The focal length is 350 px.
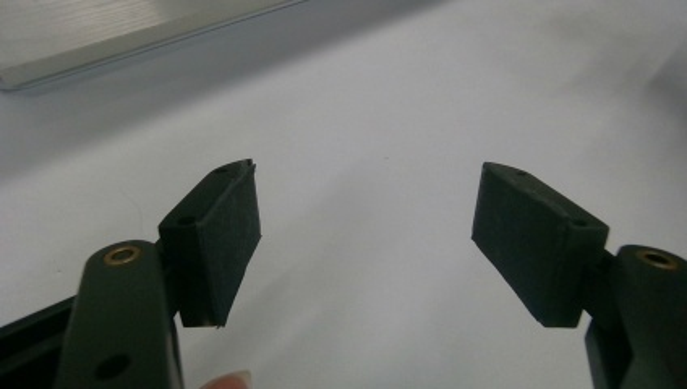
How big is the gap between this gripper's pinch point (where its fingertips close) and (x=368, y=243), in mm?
60

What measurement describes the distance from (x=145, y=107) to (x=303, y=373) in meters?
0.148

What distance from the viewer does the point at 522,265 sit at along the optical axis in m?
0.087

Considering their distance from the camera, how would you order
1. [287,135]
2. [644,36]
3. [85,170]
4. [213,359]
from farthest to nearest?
[644,36]
[287,135]
[85,170]
[213,359]

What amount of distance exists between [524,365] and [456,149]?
4.62 inches

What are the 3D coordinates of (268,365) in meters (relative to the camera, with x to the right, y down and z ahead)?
(-0.029, 0.065, 0.133)

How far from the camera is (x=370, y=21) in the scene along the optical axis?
252mm

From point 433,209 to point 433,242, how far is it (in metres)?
0.019

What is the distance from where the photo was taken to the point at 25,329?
0.060 meters

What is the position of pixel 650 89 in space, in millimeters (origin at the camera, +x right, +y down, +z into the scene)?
(256, -88, 292)

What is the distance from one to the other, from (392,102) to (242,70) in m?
0.092

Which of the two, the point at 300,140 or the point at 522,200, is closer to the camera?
the point at 522,200

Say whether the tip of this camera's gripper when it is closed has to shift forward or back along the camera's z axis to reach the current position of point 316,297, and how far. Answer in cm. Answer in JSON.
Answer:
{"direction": "forward", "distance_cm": 3.8}

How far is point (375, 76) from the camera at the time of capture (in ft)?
0.741

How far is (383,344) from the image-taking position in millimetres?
146

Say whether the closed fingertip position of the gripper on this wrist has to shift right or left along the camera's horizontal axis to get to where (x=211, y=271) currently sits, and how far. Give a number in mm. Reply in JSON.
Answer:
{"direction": "left", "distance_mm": 38}

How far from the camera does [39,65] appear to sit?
16.6 cm

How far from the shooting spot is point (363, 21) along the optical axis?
0.821 feet

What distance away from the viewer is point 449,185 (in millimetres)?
196

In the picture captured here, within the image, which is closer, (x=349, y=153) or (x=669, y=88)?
(x=349, y=153)

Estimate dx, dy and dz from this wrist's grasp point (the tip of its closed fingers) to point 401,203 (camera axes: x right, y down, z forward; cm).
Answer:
(2.0, 0.3, 7.2)

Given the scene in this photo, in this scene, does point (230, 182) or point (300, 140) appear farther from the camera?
point (300, 140)

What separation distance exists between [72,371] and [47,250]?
0.119 metres

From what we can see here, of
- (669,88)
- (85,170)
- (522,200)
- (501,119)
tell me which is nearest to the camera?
(522,200)

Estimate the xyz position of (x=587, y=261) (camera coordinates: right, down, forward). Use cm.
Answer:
(5.2, 1.4, 7.4)

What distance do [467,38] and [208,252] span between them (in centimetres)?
26.6

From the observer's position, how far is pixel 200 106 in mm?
186
